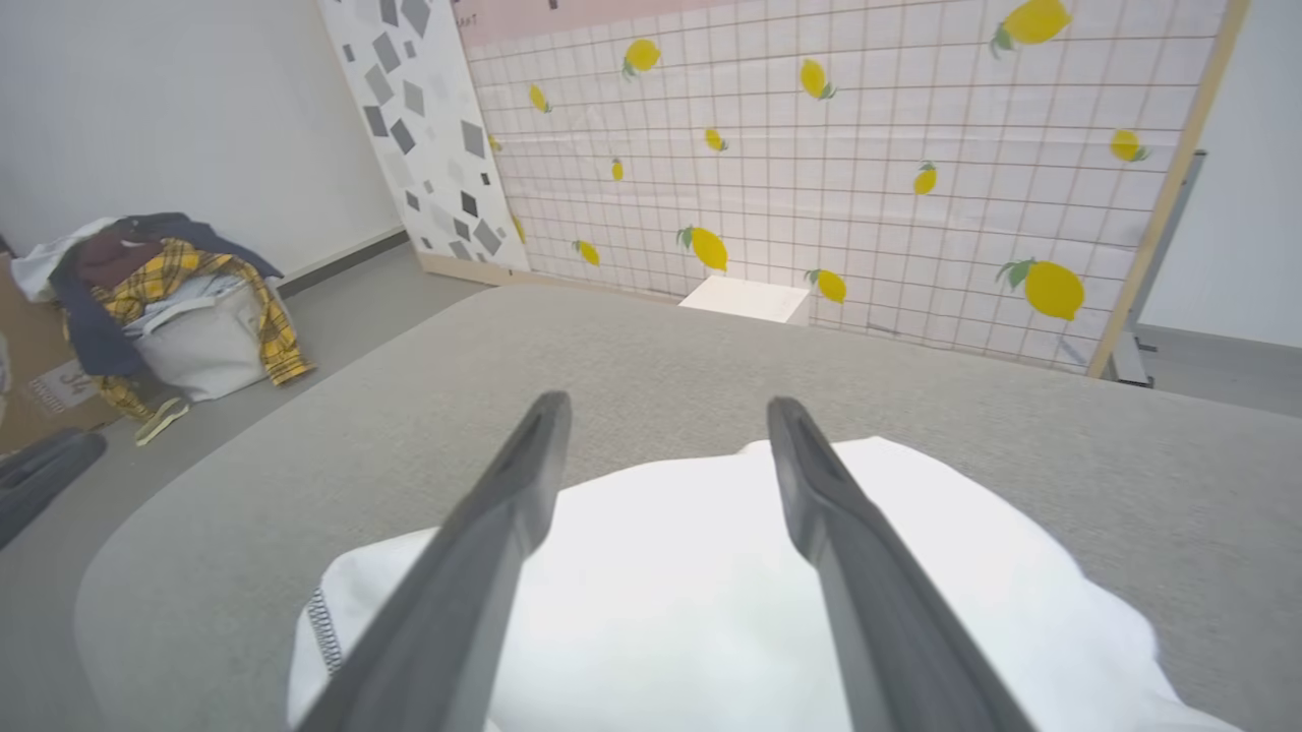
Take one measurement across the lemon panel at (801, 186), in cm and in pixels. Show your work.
Physical size ≈ 121.5 cm
Opposite edges: (504, 186), (1160, 186)
Size in pixels = 1160 - 504 = 656 px
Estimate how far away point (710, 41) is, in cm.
81.9
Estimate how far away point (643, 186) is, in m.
1.043
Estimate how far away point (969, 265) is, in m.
0.794
